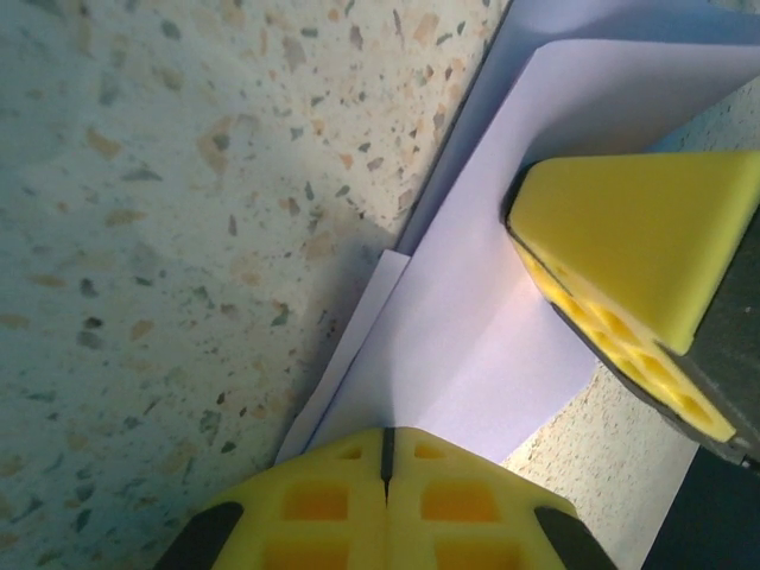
<question>Compute the x-y correction (tool frame, no approach) needed to point the gripper at the paper at x=466, y=359. [centimetres]</question>
<answer>1.8 to the right and 1.0 up</answer>
<question>After going 4 cm forward, am I still short of the paper at x=466, y=359? (yes/no)</question>
<answer>No.</answer>
